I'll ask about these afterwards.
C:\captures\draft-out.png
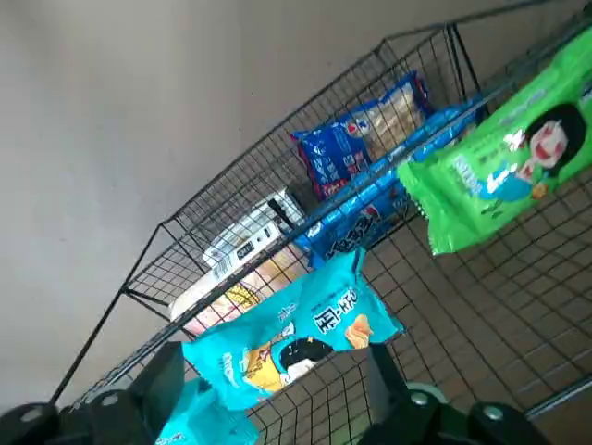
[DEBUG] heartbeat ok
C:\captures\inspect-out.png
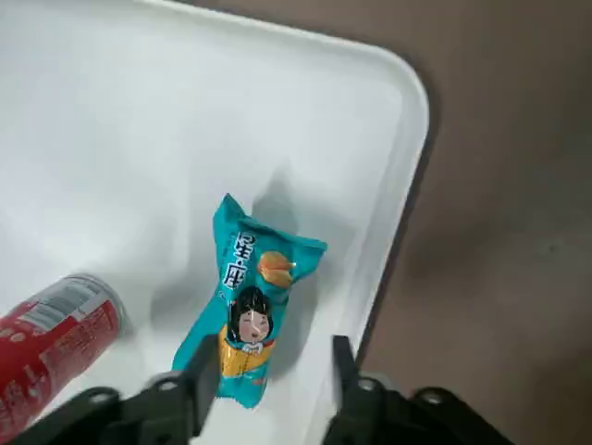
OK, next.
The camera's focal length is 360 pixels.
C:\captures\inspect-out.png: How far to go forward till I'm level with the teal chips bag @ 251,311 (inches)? roughly 0.5 in
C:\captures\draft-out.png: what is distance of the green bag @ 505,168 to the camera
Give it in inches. roughly 6.3 in
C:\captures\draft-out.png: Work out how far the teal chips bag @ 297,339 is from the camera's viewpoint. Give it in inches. roughly 7.0 in
